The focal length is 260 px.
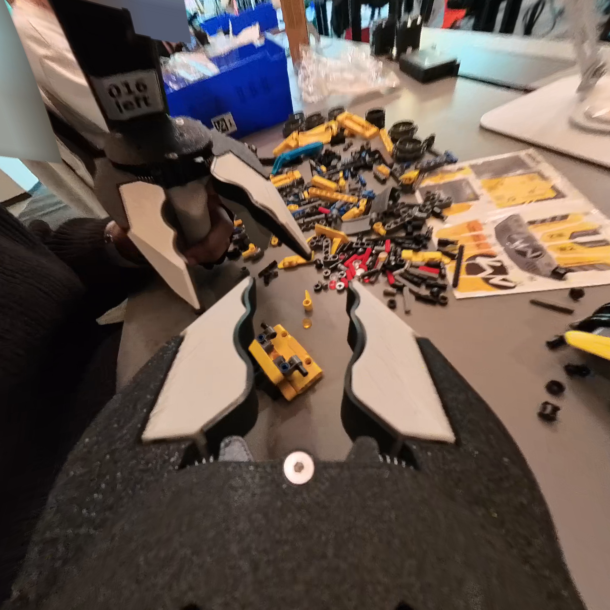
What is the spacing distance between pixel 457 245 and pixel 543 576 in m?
0.23

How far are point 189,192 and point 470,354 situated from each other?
0.23 m

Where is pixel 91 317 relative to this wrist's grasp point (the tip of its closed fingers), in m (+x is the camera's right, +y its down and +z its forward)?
(-0.240, 0.029, 0.135)

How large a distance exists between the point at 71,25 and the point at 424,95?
1.611 feet

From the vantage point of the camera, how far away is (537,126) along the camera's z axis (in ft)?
0.98

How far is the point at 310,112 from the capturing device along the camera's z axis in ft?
1.68

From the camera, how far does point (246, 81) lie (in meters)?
0.44

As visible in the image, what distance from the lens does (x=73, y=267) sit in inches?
10.88

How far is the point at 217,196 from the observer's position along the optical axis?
8.87 inches

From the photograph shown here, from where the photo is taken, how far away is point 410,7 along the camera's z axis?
2.37m

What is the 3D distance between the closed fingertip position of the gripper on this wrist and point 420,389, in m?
0.09

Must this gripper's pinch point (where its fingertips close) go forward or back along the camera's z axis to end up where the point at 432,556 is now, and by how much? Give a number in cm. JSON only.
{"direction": "back", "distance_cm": 11.2}

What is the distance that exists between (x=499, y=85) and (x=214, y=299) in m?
0.54

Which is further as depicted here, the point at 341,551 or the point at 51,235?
the point at 51,235

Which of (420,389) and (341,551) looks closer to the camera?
(341,551)

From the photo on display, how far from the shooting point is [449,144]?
1.074ft

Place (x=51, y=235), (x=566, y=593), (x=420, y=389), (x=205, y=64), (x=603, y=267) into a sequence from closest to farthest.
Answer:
(x=566, y=593), (x=420, y=389), (x=603, y=267), (x=51, y=235), (x=205, y=64)

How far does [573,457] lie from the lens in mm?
130

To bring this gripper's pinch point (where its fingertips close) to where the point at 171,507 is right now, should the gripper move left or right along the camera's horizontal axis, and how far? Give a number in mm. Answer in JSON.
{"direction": "left", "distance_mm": 24}

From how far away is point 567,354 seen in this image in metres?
0.16

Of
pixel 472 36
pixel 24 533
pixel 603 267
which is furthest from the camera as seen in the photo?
pixel 472 36

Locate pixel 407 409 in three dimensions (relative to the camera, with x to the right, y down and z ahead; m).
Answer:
(0.027, 0.028, 0.068)

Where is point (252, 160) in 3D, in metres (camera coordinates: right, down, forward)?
(-0.039, -0.107, 0.189)

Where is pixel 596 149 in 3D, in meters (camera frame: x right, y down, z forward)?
(0.288, -0.153, 0.253)

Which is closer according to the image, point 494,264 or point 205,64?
point 494,264

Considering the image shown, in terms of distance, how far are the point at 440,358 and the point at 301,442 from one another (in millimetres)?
116

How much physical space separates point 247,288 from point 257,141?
477mm
